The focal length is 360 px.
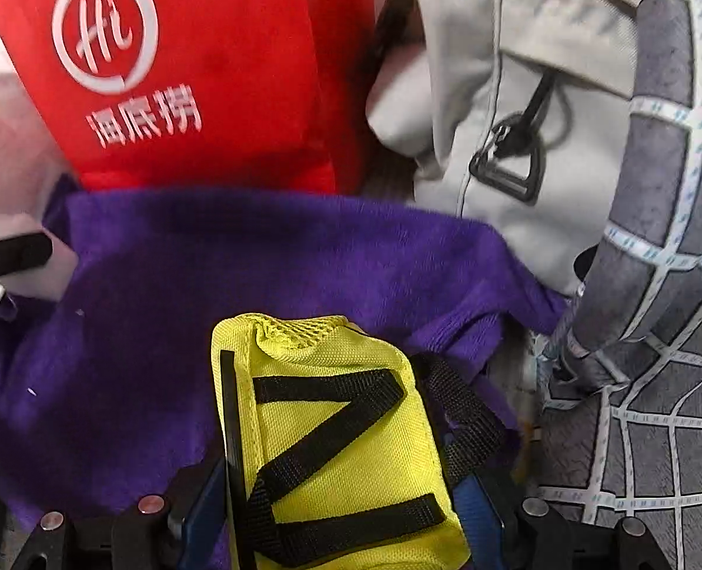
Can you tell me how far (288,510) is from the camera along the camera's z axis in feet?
0.280

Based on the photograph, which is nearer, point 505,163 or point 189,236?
point 505,163

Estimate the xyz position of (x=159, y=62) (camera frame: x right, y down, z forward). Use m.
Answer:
(-0.094, -0.118, 0.140)

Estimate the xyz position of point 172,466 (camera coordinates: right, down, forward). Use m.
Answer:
(-0.083, 0.081, 0.137)

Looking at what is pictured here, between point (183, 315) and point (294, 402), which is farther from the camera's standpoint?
point (183, 315)

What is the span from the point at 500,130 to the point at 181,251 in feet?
0.632

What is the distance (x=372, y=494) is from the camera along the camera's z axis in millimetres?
92

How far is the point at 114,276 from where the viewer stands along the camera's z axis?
213mm

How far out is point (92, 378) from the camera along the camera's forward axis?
16.9cm

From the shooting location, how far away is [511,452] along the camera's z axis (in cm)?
10.3

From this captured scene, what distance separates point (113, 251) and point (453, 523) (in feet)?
0.865

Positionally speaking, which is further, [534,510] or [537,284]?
[537,284]

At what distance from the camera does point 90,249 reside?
0.753 feet

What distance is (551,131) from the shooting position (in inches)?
5.08

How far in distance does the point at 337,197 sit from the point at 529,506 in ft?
0.536

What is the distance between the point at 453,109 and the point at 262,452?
0.163m

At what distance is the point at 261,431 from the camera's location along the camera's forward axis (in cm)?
9.9

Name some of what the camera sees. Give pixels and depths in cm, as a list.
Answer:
- grey backpack (501, 118): 14.1 cm
- yellow pouch (337, 465): 9.7 cm
